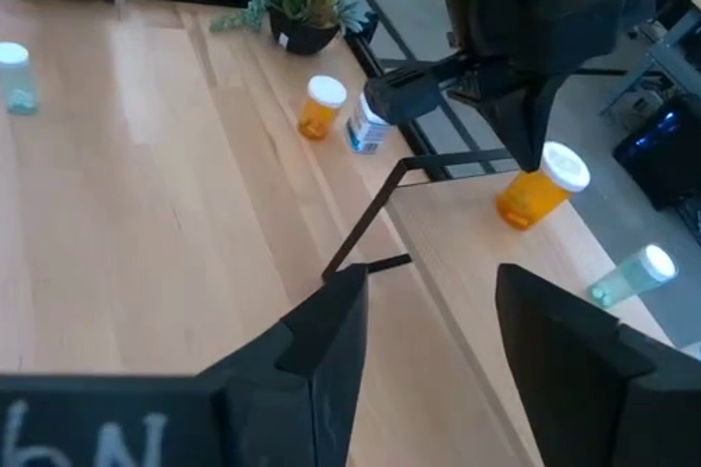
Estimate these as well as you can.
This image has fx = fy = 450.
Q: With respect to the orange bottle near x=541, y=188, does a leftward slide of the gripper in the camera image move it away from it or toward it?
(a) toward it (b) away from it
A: b
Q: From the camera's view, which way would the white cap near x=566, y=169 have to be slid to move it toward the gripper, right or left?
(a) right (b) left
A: b
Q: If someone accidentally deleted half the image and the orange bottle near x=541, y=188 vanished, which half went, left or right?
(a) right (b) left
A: a
